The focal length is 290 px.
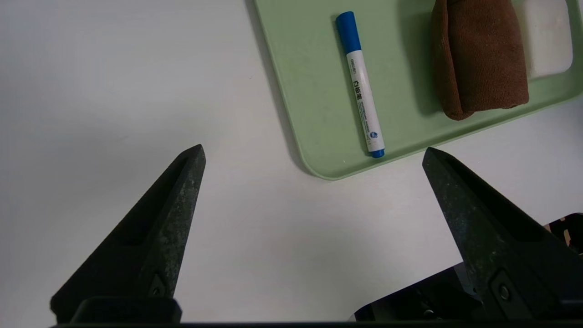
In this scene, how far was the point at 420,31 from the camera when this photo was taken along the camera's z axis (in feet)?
1.037

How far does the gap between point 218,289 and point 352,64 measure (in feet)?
0.828

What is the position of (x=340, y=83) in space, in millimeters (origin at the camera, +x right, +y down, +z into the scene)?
(49, -83, 297)

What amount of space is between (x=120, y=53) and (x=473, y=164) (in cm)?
38.3

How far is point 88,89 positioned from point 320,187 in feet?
0.747

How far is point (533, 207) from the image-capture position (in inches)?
14.05

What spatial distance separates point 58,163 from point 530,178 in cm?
50.3

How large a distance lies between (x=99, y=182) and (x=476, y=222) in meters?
0.278

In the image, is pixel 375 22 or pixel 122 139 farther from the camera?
pixel 375 22

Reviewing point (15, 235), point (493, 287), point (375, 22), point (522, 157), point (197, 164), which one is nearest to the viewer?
point (493, 287)

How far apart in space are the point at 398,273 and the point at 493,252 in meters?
0.266

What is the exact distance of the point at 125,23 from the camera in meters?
0.256

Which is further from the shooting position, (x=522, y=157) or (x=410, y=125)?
(x=522, y=157)

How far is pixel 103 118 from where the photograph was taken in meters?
0.254

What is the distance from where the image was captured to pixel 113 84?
0.837 ft

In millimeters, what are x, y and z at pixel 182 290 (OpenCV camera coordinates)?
(-101, 116, 271)

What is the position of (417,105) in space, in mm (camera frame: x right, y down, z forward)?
(137, -65, 317)

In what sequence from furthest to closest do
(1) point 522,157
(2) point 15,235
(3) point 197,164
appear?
(1) point 522,157 > (2) point 15,235 > (3) point 197,164

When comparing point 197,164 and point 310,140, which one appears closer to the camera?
point 197,164

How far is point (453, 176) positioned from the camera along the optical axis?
0.327ft

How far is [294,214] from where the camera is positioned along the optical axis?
0.959 feet

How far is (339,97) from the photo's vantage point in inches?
11.68

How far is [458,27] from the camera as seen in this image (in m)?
0.270
